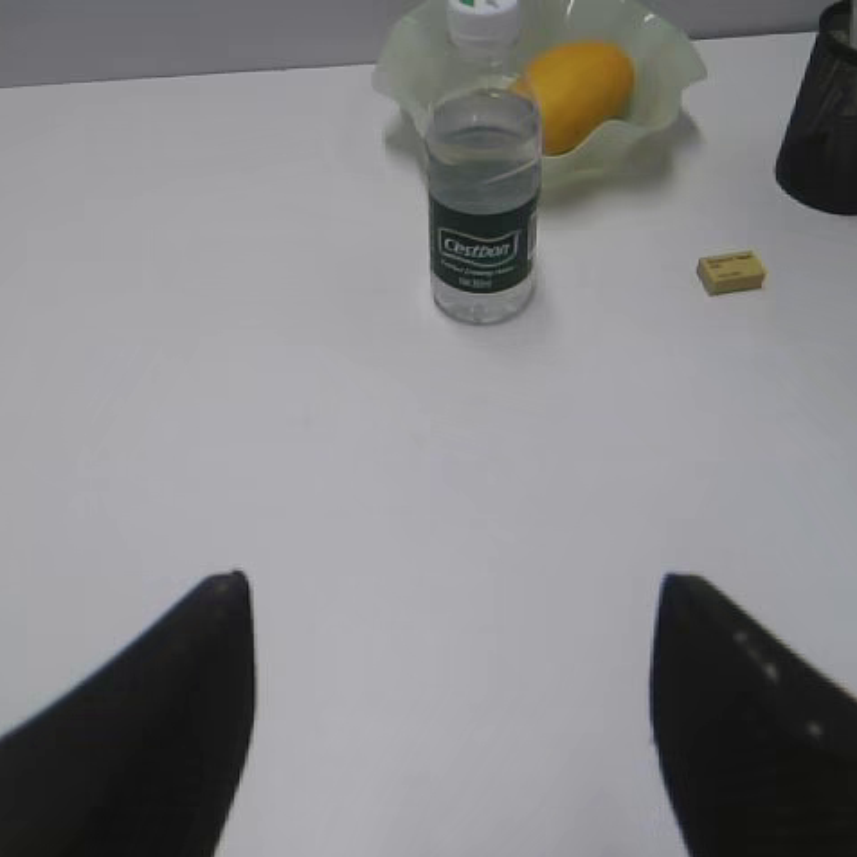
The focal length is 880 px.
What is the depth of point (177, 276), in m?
0.522
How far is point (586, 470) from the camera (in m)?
0.415
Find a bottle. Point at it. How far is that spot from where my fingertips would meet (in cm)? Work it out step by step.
Where the fingertips would meet: at (450, 641), depth ≈ 12.0 cm
Bottle: at (485, 134), depth ≈ 40.5 cm
Ahead = object depth − fingertip depth = 40.5 − 12.0 = 28.5 cm
Right of the fingertips ≈ 2.1 cm
Down from the fingertips ≈ -15.5 cm
Total distance = √(ahead² + right² + down²) = √(28.5² + 2.1² + (-15.5)²) = 32.5 cm
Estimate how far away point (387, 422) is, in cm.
43.9
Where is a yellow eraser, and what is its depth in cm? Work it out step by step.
Position in the image: (737, 270)
Opposite edges: (702, 277), (762, 268)
Span in the image = √((762 − 702)² + (277 − 268)²) = 61 px
Actual span ≈ 3.4 cm
Distance from the camera = focal length × actual span / span in the image = 880 × 3.4 / 61 = 49.0 cm
